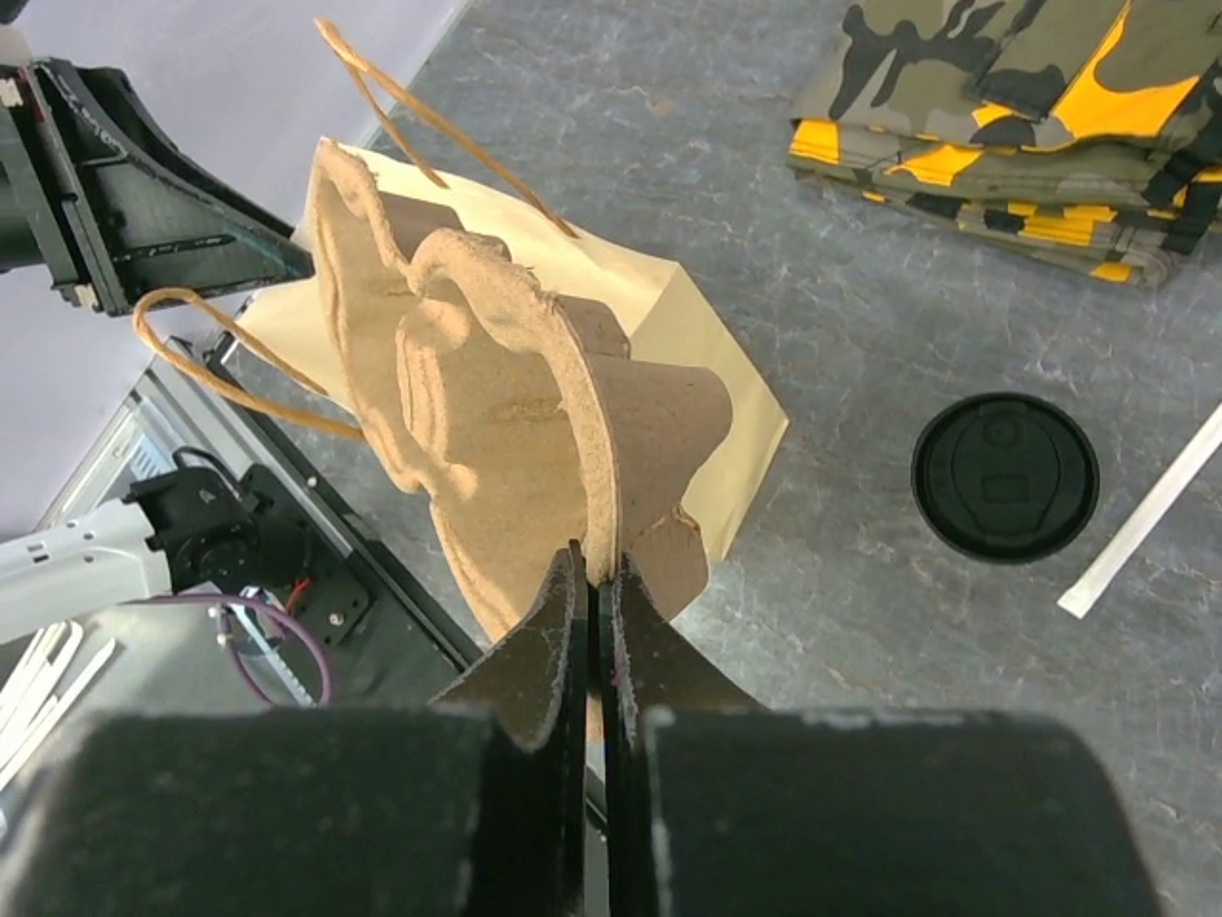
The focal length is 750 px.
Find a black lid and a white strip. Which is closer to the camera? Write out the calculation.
Black lid: at (1003, 463), depth ≈ 37.4 cm
White strip: at (1083, 593), depth ≈ 43.9 cm
Comparison: 37.4 < 43.9
Closer to the camera: black lid
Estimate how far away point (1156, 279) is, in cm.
44.6
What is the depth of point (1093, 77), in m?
0.456
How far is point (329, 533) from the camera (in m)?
0.663
